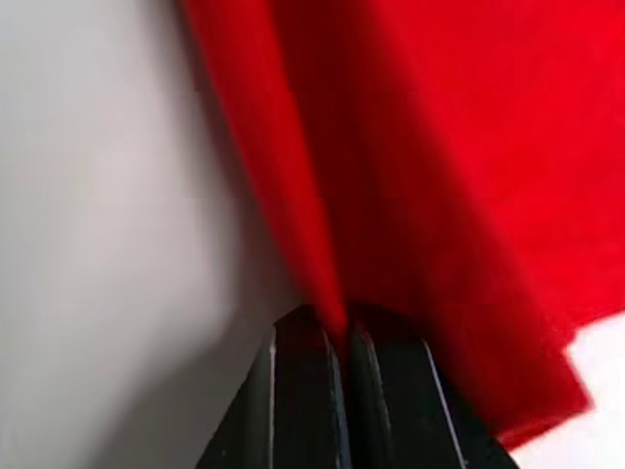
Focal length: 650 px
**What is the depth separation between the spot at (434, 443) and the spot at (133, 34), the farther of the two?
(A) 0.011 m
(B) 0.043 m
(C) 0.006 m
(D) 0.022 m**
B

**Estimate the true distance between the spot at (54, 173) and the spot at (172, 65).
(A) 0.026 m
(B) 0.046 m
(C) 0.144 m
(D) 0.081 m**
A

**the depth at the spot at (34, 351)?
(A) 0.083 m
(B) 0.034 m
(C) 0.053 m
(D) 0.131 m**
A

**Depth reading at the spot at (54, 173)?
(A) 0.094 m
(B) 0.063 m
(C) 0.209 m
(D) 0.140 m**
A

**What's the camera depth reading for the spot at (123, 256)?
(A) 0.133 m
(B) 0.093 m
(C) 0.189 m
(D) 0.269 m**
B

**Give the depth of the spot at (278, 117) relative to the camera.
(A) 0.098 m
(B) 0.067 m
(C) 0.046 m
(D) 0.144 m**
A

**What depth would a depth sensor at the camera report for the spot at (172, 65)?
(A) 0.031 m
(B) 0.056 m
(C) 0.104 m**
C

